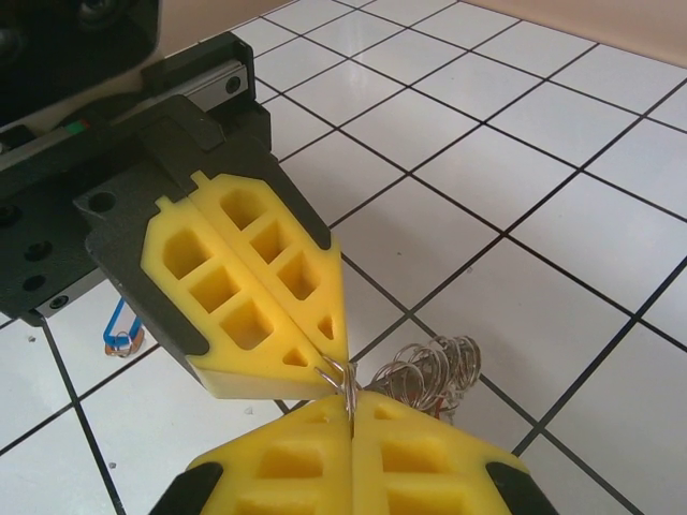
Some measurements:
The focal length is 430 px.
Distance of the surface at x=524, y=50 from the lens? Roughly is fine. 47 cm
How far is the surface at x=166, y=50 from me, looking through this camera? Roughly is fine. 60 cm
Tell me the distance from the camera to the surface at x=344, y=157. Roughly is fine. 39 cm
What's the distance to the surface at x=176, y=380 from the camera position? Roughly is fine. 27 cm
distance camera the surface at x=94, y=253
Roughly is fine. 10 cm
